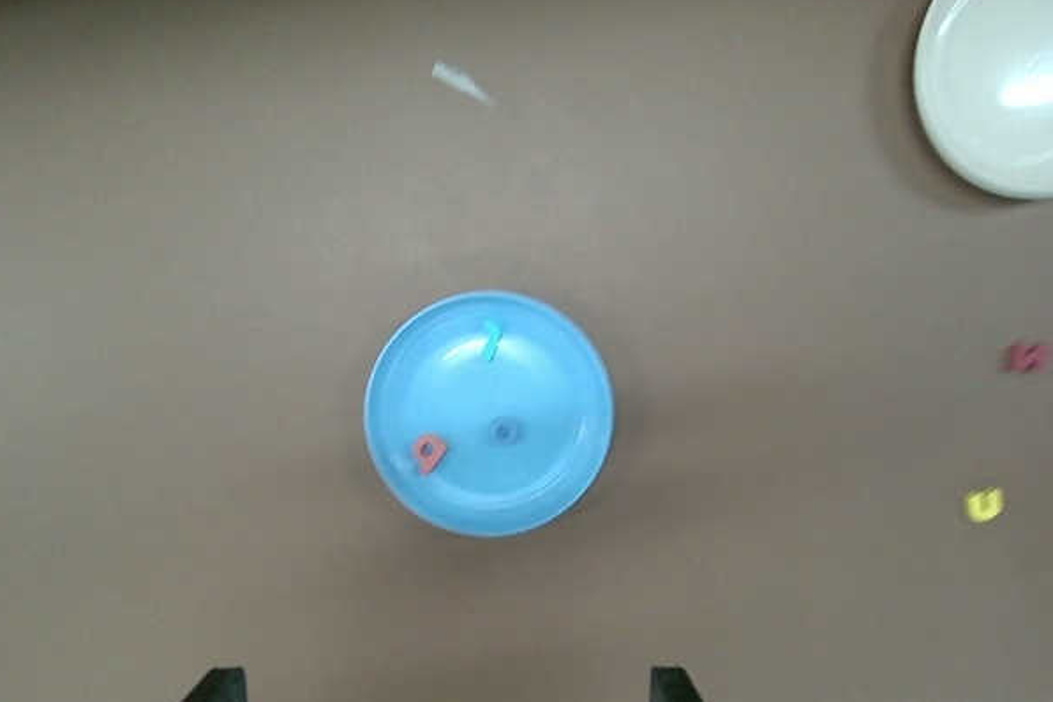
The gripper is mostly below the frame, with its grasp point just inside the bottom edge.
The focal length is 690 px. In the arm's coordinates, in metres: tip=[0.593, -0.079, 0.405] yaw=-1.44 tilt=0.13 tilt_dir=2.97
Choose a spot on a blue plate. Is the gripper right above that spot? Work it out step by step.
Blue plate: at (491, 399)
Going straight down, the gripper lands at: (500, 395)
Gap right in the picture ≈ -0.008 m
Gap up in the picture ≈ -0.003 m
Picture right, in the arm's axes = (cos(yaw), sin(yaw)) = (cos(-1.44), sin(-1.44)) = (0.130, -0.991)
Picture up, in the arm's axes = (-sin(yaw), cos(yaw)) = (0.991, 0.130)
Move = gap right * picture right + gap up * picture up = -0.008 * (0.130, -0.991) + (-0.003) * (0.991, 0.130) = (-0.004, 0.008) m
New position = tip + move = (0.593, -0.079) + (-0.004, 0.008) = (0.589, -0.071) m
Distance to move = sqrt((-0.004)^2 + 0.008^2) = 0.009 m
Lined up (within 0.02 m)? 0.009 < 0.02, so yes
